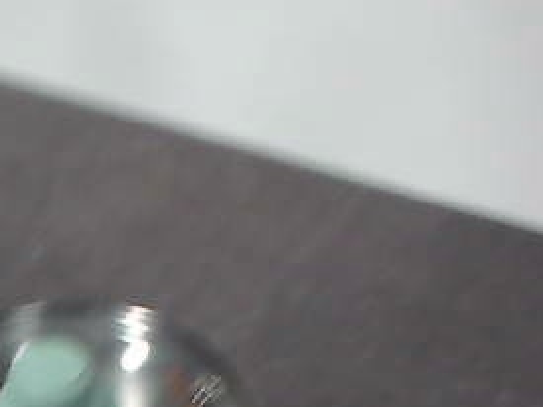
**distance from camera to point (508,352) (mm)? Just the number.**
614

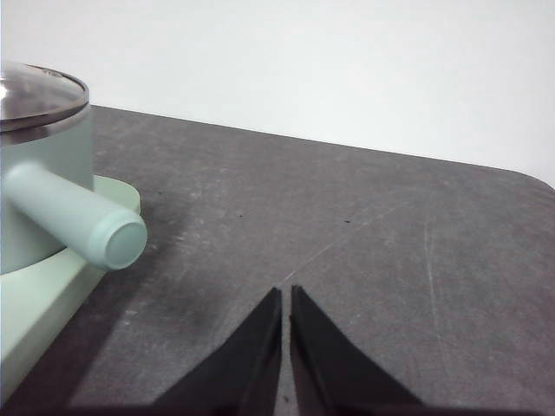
**distance from camera to point (42,195) (mm)? Just the number.**
203

